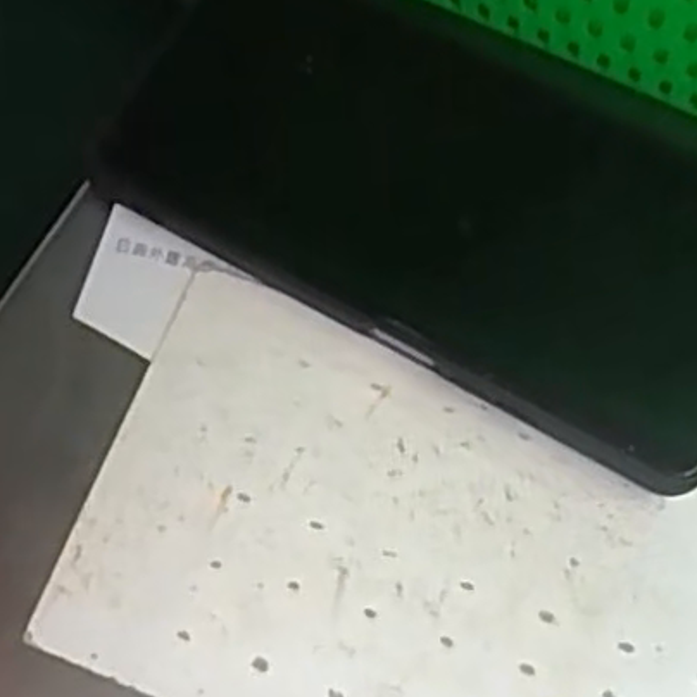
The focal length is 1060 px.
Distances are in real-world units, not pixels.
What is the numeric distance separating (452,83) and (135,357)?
0.108 m

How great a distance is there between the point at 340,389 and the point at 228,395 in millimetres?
26

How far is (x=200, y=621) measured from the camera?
230 mm

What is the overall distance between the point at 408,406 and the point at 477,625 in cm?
5.3

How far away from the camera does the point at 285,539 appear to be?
0.237m

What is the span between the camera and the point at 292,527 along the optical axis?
23.8 centimetres

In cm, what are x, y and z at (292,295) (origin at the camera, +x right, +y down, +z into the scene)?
(-1.4, -1.3, 25.9)

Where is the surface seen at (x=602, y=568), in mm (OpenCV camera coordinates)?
(57, 49, 235)

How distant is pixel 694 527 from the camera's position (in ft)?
0.783

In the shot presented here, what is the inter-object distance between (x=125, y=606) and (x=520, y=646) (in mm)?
88

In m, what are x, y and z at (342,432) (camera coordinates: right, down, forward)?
(-0.001, 0.020, 0.247)

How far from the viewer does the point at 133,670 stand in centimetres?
22.7

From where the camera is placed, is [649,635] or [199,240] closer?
[649,635]

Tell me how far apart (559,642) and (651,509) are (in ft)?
0.122

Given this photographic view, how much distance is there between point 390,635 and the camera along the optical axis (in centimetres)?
22.9

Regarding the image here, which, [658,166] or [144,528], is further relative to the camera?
[658,166]

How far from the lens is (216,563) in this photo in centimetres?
23.5

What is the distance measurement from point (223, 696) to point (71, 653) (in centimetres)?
3.6

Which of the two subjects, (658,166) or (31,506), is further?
(658,166)

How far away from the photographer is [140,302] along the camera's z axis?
0.260 metres

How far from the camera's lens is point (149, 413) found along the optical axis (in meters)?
0.249
